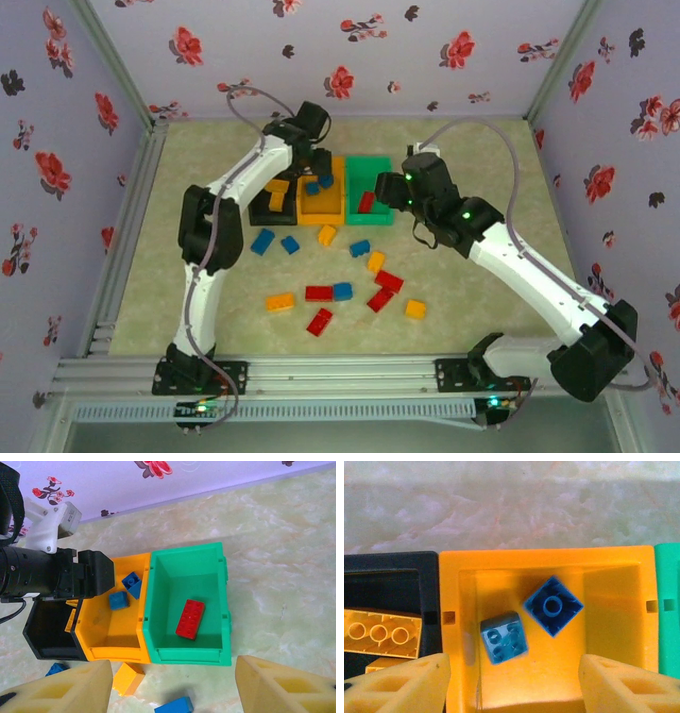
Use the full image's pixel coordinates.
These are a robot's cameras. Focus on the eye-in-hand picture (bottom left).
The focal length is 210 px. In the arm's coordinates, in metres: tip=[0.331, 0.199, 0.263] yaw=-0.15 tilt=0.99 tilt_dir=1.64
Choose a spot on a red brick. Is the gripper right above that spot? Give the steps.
Red brick: pixel (190, 618)
Where the gripper would land: (228, 692)
Gap right in the image ≈ -0.042 m
Gap up in the image ≈ 0.110 m
Image right, in the arm's axes = (cos(yaw), sin(yaw)) = (cos(-0.15), sin(-0.15)) = (0.989, -0.149)
Image up, in the arm's axes = (-sin(yaw), cos(yaw)) = (0.149, 0.989)
Move = gap right * image right + gap up * image up = -0.042 * (0.989, -0.149) + 0.110 * (0.149, 0.989) = (-0.025, 0.115) m
Goal = tip + move = (0.331, 0.199) + (-0.025, 0.115) = (0.306, 0.314) m
Distance to move = sqrt((-0.025)^2 + 0.115^2) = 0.118 m
Lined up (within 0.02 m)? 0.118 >= 0.02, so no
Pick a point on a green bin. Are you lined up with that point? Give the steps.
Green bin: pixel (188, 655)
Where the gripper would land: (228, 692)
Gap right in the image ≈ -0.046 m
Gap up in the image ≈ 0.048 m
Image right, in the arm's axes = (cos(yaw), sin(yaw)) = (cos(-0.15), sin(-0.15)) = (0.989, -0.149)
Image up, in the arm's axes = (-sin(yaw), cos(yaw)) = (0.149, 0.989)
Move = gap right * image right + gap up * image up = -0.046 * (0.989, -0.149) + 0.048 * (0.149, 0.989) = (-0.038, 0.054) m
Goal = tip + move = (0.331, 0.199) + (-0.038, 0.054) = (0.293, 0.253) m
Distance to move = sqrt((-0.038)^2 + 0.054^2) = 0.066 m
Lined up (within 0.02 m)? 0.066 >= 0.02, so no
